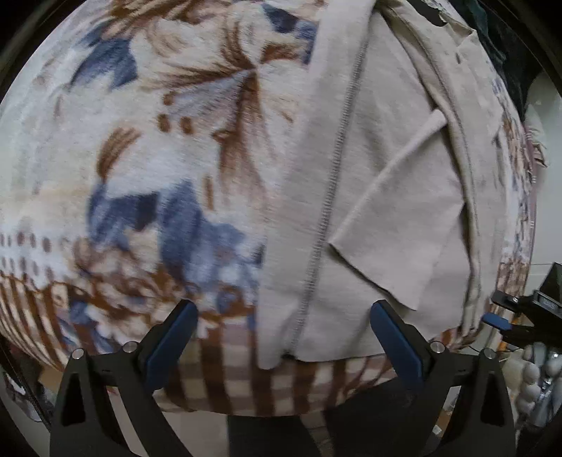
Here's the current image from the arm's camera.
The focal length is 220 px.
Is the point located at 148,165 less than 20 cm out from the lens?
yes

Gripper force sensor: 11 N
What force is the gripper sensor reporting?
The gripper force sensor reports 11 N.

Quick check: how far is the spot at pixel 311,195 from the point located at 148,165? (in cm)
~9.1 cm

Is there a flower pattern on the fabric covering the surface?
Yes, there is.

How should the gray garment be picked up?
Pinch a fabric edge and lift gently.

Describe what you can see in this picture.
A gray garment with long seams lies on a floral-patterned cloth, with dark gripper fingers at the bottom and part of another robotic device at the right edge.

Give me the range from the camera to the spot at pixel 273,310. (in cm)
~11.6 cm

